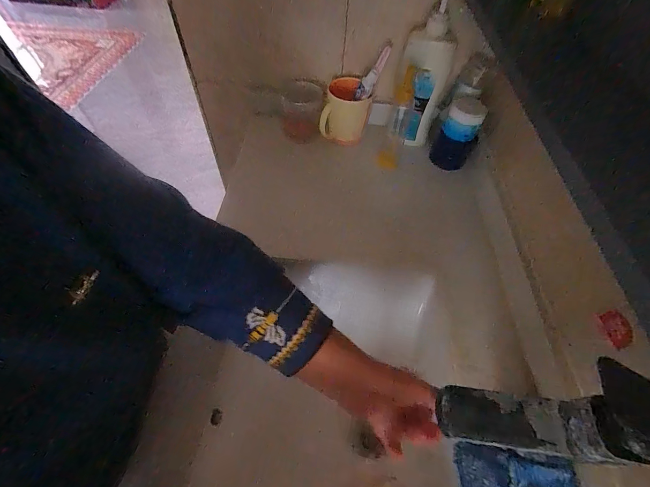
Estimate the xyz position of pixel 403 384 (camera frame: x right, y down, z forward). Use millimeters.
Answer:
(79, 142, 306)

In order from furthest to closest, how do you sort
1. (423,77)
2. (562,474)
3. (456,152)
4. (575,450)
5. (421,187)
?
(421,187), (456,152), (423,77), (562,474), (575,450)

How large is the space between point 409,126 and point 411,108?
0.053 meters

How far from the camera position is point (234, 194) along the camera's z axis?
853 mm

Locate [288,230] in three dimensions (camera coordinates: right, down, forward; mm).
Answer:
(-104, -35, 861)

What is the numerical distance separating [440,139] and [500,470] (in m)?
0.510

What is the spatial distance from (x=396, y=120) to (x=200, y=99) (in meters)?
0.435

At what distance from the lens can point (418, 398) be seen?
30.4 cm

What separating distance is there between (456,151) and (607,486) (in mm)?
498

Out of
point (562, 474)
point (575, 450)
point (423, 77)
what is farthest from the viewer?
point (423, 77)

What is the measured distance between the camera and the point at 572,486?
0.302 metres

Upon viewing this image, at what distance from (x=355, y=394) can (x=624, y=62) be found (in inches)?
20.32

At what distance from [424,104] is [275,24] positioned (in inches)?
11.85

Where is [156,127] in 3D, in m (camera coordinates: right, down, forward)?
(-0.425, -0.294, 0.771)

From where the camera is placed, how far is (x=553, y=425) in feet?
0.837

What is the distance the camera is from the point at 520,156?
0.515 metres

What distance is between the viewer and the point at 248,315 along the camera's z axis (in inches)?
11.68

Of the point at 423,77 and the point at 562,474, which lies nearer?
the point at 562,474

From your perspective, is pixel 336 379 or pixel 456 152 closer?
pixel 336 379

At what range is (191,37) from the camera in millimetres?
575

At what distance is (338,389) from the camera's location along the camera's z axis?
0.312 m

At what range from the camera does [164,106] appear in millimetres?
729
